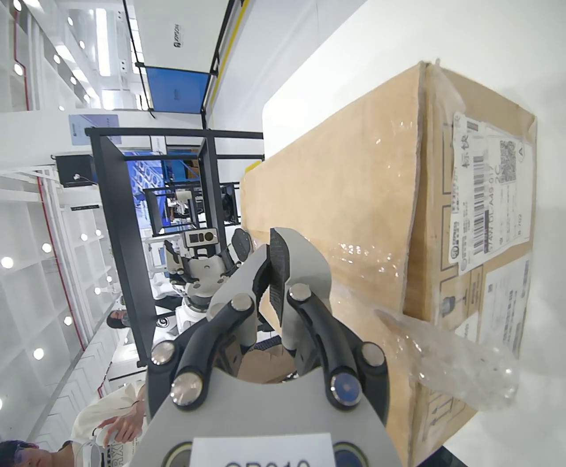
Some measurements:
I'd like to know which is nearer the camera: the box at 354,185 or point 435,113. Point 435,113
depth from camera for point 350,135 13.4 cm
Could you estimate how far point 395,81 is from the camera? 10.0 cm
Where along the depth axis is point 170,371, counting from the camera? 6.3 cm
